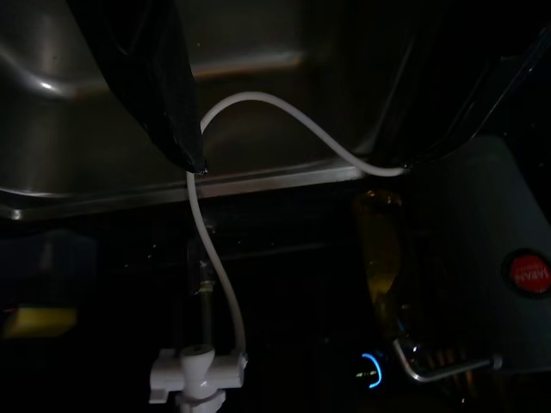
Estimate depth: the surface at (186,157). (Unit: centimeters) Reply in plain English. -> Roughly 9.4 centimeters.
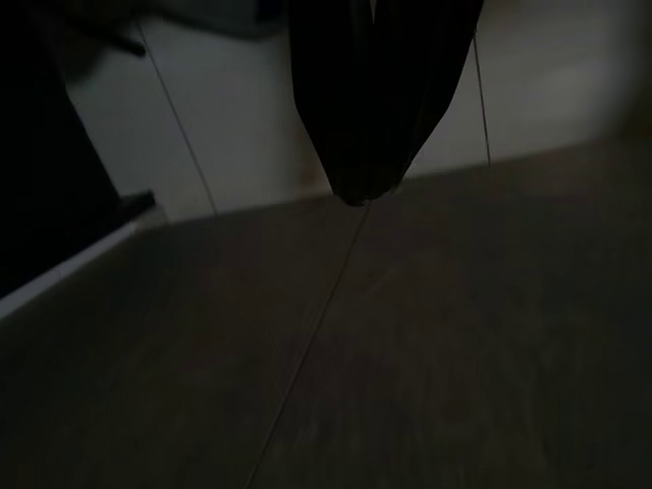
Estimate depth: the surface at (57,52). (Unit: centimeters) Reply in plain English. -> Roughly 80.1 centimeters.
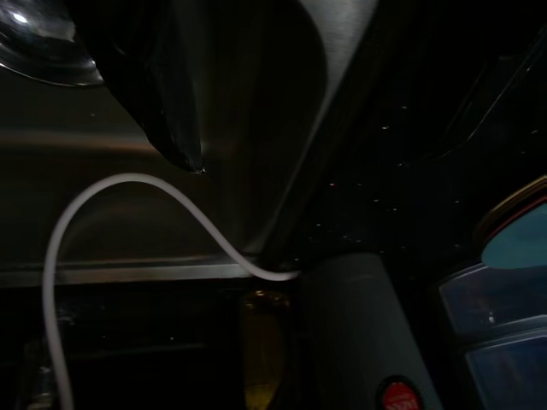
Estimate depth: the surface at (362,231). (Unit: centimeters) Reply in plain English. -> Roughly 36.1 centimeters.
